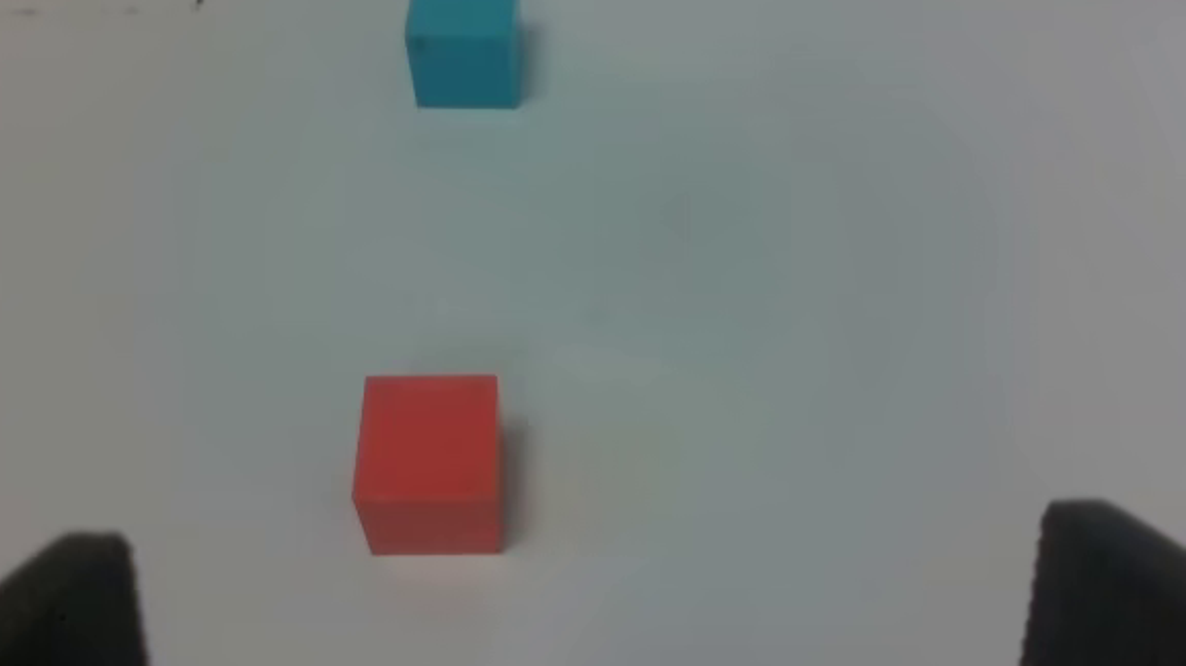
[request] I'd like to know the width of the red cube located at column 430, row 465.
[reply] approximately 4.1 centimeters
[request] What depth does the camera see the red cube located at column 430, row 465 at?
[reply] approximately 34.4 centimeters
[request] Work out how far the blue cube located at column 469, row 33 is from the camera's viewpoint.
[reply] approximately 45.2 centimeters
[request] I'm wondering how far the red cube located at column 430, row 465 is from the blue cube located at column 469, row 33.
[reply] approximately 17.7 centimeters
